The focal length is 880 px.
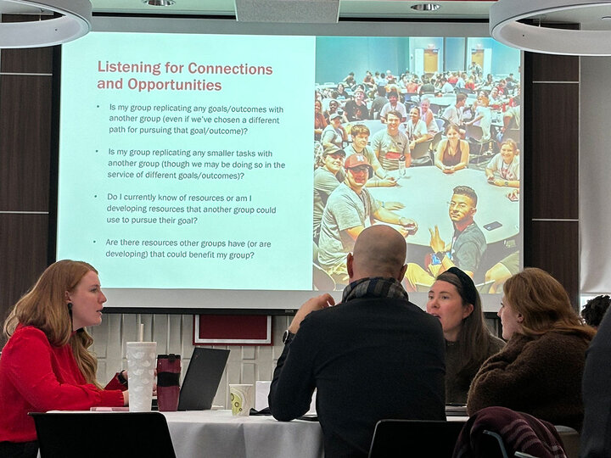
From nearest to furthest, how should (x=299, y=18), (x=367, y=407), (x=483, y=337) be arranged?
(x=367, y=407) → (x=483, y=337) → (x=299, y=18)

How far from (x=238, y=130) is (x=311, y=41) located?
0.75 m

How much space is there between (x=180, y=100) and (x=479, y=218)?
6.88ft

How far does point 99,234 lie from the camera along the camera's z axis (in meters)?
5.66

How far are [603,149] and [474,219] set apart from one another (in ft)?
3.67

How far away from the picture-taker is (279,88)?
5.75 metres

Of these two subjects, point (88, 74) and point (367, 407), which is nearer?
point (367, 407)

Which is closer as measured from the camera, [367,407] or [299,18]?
[367,407]

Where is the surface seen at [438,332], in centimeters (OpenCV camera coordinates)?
(44, 34, 295)

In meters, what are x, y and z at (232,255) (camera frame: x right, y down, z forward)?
(-0.47, 0.17, 5.66)

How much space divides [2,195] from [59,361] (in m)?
2.36

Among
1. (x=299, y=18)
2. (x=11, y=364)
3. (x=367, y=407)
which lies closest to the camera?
(x=367, y=407)

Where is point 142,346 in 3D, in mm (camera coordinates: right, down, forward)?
(-576, 417, 3125)

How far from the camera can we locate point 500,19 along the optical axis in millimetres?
3537

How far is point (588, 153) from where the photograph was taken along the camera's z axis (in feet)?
19.9

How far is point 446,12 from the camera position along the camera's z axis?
18.7 feet

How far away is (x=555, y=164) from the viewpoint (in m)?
5.75

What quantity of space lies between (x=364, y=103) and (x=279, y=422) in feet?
10.6

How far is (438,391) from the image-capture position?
2.90m

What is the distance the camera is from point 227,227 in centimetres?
569

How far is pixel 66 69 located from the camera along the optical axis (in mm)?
5715

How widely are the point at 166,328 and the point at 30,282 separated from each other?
3.04 feet

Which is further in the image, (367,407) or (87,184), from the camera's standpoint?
(87,184)
